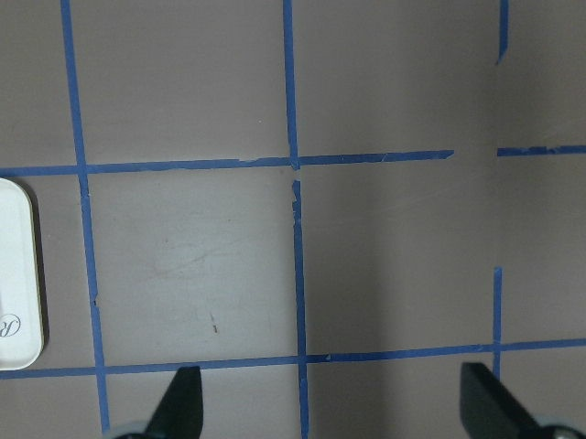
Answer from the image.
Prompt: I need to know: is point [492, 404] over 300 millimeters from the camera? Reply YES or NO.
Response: NO

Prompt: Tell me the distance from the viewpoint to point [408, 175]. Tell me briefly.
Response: From where the picture was taken, point [408, 175] is about 495 millimeters away.

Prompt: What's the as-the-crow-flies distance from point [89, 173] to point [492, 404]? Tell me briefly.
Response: Measured in 3D, the distance from point [89, 173] to point [492, 404] is 474 millimeters.

